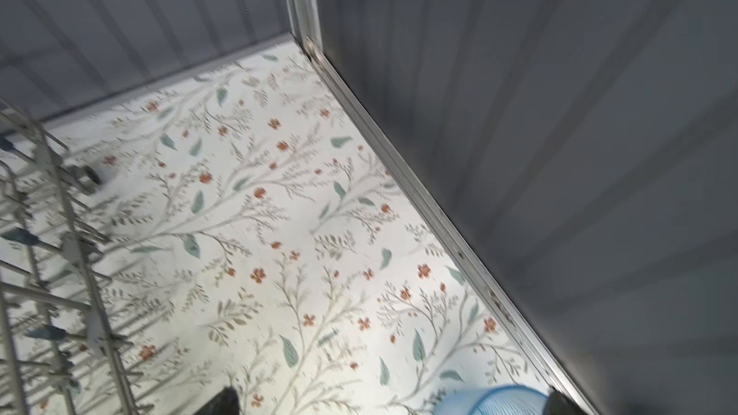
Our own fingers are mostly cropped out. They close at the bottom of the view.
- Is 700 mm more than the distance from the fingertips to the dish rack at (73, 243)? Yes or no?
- Yes.
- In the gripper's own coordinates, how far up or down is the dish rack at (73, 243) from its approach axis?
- 49 mm down.
